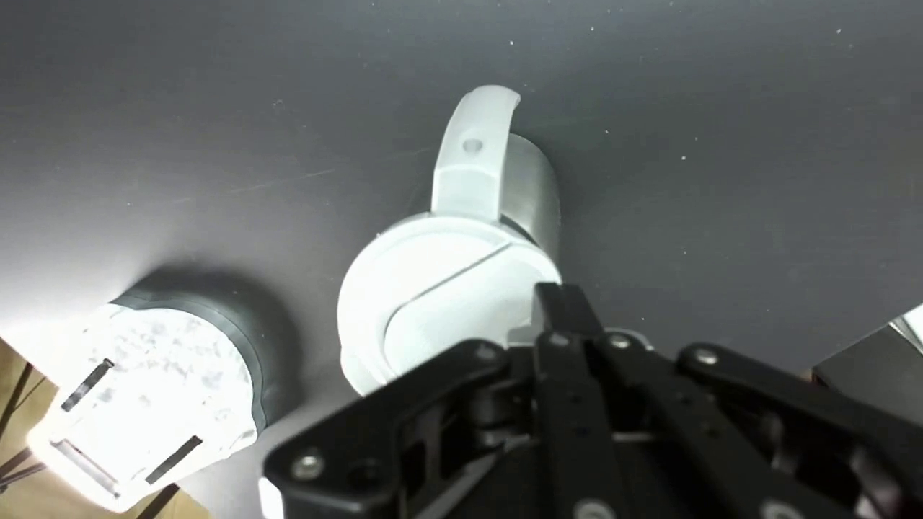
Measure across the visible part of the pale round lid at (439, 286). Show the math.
Real size ≈ 8.2 cm
Edge pixels: (338, 323), (542, 250)
Apparent size = sqrt((542 - 338)^2 + (323 - 250)^2) = 217 px
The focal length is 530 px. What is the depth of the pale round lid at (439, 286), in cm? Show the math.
Depth = focal length * real size / apparent size = 530 * 8.2 / 217 = 20.0 cm
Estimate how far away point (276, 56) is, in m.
0.404
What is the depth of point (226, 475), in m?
0.566
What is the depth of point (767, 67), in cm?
36.6
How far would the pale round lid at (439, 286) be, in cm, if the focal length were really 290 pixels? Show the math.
Depth = focal length * real size / apparent size = 290 * 8.2 / 217 = 11.0 cm
